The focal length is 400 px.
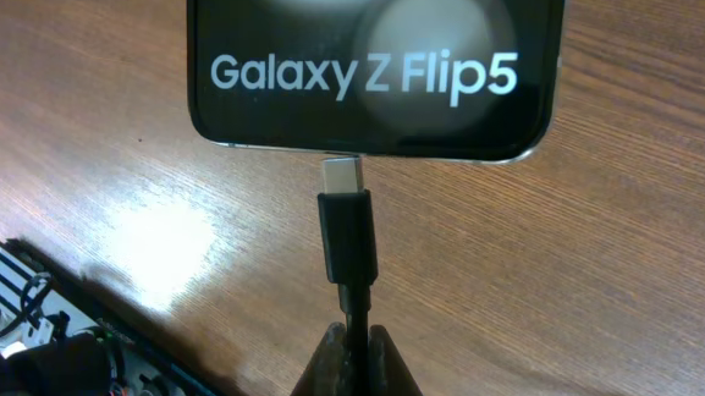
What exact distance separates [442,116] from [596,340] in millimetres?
243

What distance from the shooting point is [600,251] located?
0.241 metres

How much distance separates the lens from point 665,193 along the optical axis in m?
0.229

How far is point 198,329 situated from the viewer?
352 mm

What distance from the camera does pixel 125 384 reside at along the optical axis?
33.8cm

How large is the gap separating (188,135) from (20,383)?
0.723 ft

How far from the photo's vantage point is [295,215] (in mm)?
319

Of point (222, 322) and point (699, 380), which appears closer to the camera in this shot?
point (699, 380)

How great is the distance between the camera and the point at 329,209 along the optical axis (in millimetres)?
82

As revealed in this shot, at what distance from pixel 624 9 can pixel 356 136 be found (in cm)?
26.0

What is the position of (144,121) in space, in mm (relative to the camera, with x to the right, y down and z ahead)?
(-197, -73, 381)

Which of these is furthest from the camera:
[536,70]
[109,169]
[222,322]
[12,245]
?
[12,245]

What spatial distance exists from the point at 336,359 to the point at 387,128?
4.3 cm

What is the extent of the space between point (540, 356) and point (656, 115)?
0.165 m

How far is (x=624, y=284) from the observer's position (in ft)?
0.772

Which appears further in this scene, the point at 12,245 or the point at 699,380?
the point at 12,245

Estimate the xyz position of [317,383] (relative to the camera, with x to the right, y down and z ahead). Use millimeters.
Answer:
(-6, 30, 65)

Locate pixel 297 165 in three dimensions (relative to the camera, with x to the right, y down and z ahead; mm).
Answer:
(-44, -26, 320)

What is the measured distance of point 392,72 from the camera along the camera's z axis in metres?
0.068

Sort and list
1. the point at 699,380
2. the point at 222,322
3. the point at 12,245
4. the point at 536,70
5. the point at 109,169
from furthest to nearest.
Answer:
the point at 12,245 > the point at 109,169 > the point at 222,322 > the point at 699,380 > the point at 536,70

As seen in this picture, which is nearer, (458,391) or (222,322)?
(458,391)

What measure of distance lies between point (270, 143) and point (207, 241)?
29.9 centimetres

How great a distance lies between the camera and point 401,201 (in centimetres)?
28.8
